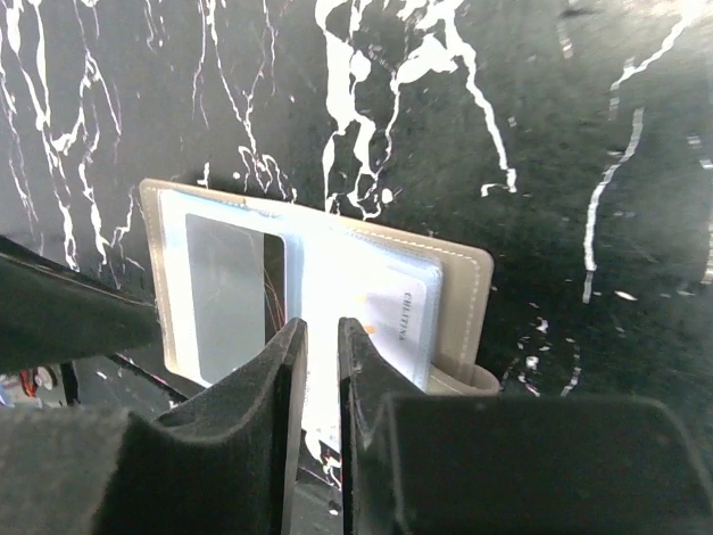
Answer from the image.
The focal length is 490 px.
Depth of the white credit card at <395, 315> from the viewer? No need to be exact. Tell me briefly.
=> About 176 mm.
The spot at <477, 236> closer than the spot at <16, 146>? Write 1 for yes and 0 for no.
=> 1
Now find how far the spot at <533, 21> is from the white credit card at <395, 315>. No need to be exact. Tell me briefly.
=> 99 mm
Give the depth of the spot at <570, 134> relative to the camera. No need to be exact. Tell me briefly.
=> Roughly 136 mm.
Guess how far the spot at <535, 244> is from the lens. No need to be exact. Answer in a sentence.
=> The depth is 149 mm.
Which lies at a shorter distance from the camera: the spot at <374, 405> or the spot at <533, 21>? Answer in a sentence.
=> It's the spot at <374, 405>.
